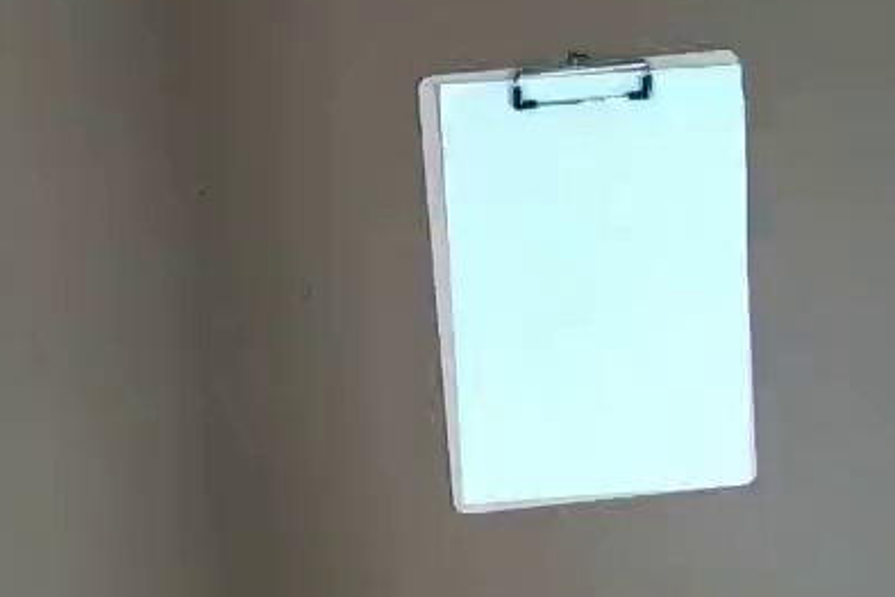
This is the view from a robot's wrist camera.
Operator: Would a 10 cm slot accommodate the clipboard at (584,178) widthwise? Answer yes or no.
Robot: no
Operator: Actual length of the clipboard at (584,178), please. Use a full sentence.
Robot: The span of the clipboard at (584,178) along its longest direction is 31.3 cm.
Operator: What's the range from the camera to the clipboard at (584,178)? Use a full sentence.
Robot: From the lens, the clipboard at (584,178) is about 60.2 cm away.
